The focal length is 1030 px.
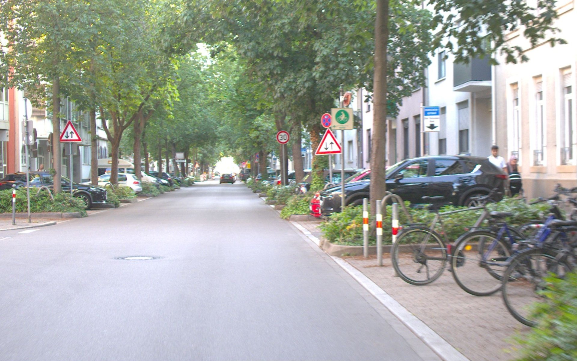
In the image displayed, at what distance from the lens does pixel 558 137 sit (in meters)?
26.9

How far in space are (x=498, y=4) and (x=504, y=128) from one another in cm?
1742

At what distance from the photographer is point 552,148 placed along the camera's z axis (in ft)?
93.0

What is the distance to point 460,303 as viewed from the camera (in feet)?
36.3

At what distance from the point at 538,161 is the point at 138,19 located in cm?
1364

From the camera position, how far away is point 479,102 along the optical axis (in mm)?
35360

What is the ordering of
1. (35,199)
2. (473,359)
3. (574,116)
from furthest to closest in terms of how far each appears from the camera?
1. (35,199)
2. (574,116)
3. (473,359)

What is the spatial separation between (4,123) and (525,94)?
1001 inches

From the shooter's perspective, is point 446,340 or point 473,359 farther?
point 446,340

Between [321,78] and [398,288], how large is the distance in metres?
17.4

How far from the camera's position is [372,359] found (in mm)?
8202

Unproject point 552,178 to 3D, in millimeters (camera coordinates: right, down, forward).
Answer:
(7127, 54, 27573)

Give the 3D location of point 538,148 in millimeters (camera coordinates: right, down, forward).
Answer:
(7054, -789, 28791)

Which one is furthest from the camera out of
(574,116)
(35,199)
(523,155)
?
(35,199)

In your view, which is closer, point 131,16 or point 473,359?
point 473,359

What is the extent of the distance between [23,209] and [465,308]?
18620mm

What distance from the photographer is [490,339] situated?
350 inches

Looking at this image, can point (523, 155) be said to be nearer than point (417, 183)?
No

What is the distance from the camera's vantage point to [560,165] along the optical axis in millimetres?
26886

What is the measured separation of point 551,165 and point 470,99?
9.19 m

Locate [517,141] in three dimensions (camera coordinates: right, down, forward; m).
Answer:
(6.95, -1.05, 31.01)

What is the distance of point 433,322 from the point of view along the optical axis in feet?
32.8

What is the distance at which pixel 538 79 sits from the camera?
28.8 meters
